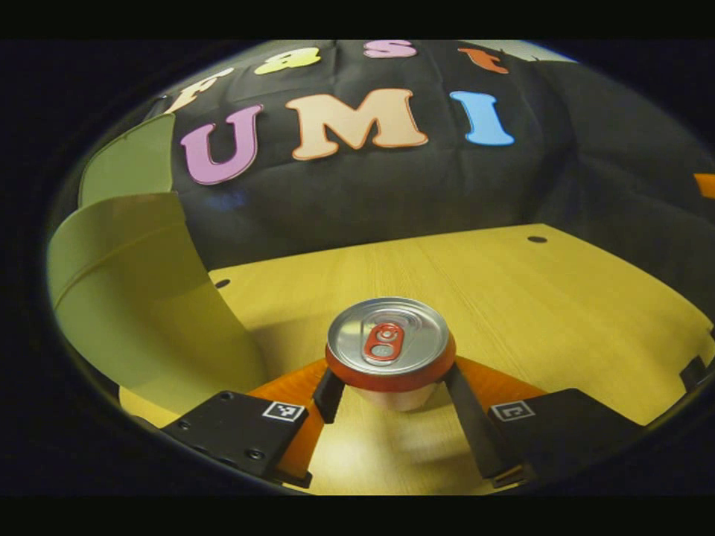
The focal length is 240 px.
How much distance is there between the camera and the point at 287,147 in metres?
0.53

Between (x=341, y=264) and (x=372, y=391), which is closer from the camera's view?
(x=372, y=391)

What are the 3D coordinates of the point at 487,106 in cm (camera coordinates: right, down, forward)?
(34.0, -53.6, 44.2)

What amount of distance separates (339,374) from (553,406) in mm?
101

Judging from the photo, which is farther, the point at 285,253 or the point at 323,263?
the point at 285,253

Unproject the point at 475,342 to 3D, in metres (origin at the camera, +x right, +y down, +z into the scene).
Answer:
(0.141, 0.104, 0.247)

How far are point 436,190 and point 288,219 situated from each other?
0.45 meters

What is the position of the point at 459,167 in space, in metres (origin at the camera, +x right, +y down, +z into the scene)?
(0.280, -0.333, 0.574)

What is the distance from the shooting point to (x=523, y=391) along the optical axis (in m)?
0.07

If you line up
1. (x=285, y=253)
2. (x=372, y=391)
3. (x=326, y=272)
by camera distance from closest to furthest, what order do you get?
(x=372, y=391), (x=326, y=272), (x=285, y=253)

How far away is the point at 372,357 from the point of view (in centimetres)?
10.3

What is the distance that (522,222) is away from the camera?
62.8cm

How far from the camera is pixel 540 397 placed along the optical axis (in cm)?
5.9

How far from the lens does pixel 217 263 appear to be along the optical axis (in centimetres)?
75.1

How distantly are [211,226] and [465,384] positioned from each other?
2.664 ft

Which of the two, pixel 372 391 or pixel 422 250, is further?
pixel 422 250

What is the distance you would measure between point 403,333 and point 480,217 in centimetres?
71.3

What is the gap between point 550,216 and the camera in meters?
0.53

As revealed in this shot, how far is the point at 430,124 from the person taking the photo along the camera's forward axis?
500 millimetres

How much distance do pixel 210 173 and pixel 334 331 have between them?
28.07 inches

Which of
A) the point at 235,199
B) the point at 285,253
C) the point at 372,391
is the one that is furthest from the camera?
the point at 285,253

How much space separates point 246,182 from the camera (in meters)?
0.58

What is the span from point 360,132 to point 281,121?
219 millimetres
